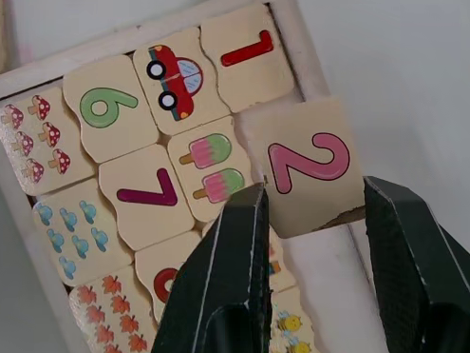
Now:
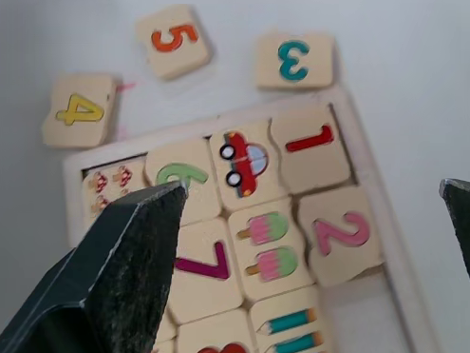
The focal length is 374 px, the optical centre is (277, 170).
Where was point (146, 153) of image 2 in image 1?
[61, 78]
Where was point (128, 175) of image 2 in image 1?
[46, 106]
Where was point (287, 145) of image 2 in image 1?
[222, 57]
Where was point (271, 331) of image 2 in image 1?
hidden
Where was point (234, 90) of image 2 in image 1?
out of view
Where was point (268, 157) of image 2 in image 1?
[202, 72]
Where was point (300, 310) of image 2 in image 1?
hidden
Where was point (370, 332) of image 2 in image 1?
[318, 237]
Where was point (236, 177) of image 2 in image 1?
[170, 98]
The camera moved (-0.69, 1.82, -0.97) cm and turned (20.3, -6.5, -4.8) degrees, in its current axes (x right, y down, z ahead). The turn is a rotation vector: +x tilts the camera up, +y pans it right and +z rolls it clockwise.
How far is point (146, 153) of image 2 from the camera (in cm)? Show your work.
In image 1: (61, 78)
Lens distortion: small
With the camera's turn undone = (61, 78) rotated by (-20.3, 6.5, 4.8) degrees = (122, 199)
Parallax in y = 199 - 153 = 46 px
Pixels from centre = 199 - 170 = 29 px
Depth = (focal length · move down - pixels from centre · move ahead) / parallax = (374 · 1.82 - 29 · (-0.97)) / 46 = (680.68 - (-28.13)) / 46 = 708.81 / 46 = 15.4 cm
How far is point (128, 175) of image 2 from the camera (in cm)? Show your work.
In image 1: (46, 106)
Lens distortion: small
With the camera's turn undone = (46, 106) rotated by (-20.3, 6.5, 4.8) degrees = (102, 223)
Parallax in y = 223 - 175 = 48 px
Pixels from centre = 223 - 170 = 53 px
Depth = (focal length · move down - pixels from centre · move ahead) / parallax = (374 · 1.82 - 53 · (-0.97)) / 48 = (680.68 - (-51.41)) / 48 = 732.09 / 48 = 15.3 cm
